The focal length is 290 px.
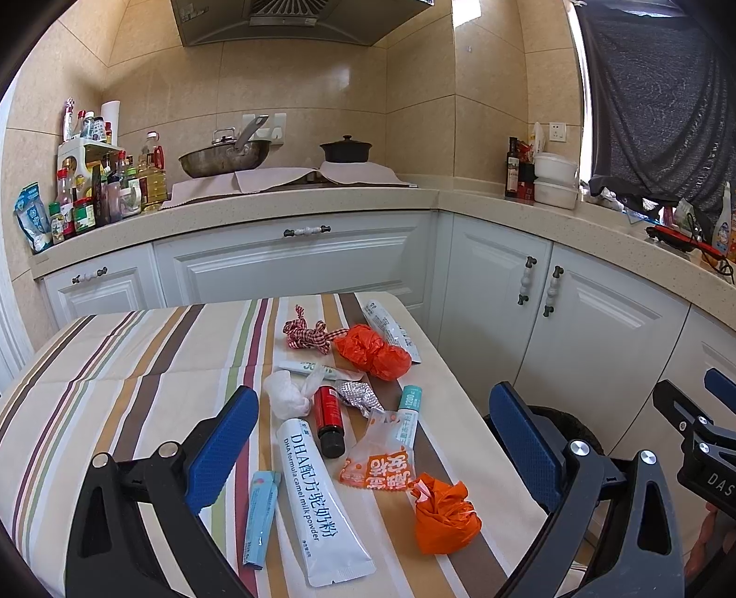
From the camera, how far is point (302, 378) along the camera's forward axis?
0.304 meters

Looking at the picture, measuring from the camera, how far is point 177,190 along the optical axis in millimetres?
636

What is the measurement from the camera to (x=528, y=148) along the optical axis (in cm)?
85.2

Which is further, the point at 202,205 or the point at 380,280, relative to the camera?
the point at 380,280

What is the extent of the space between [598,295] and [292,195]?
707 millimetres

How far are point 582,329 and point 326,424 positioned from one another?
0.556 meters

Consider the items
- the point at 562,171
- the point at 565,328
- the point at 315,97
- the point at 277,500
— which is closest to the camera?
the point at 277,500

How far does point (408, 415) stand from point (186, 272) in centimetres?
61.8

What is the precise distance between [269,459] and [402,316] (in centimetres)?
29.9

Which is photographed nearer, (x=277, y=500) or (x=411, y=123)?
(x=277, y=500)

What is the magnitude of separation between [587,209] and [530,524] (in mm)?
1086

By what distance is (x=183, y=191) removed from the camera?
63.6cm

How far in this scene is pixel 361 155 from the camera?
930 millimetres

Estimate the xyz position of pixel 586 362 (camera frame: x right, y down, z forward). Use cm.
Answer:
(47.1, 13.3, 47.4)

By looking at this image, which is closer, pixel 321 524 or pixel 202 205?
pixel 321 524

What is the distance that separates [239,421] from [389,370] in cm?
20.6

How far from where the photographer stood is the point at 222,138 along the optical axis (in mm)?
711

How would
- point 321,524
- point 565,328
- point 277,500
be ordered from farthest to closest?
point 565,328, point 277,500, point 321,524

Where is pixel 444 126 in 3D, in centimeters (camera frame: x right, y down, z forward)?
(27.0, -61.9, 86.5)

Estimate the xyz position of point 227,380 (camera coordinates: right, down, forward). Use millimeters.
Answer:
(-161, 93, 291)

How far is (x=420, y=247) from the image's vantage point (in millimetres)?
867

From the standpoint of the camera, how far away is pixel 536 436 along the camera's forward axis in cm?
7.1

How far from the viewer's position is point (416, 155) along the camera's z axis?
41.48 inches
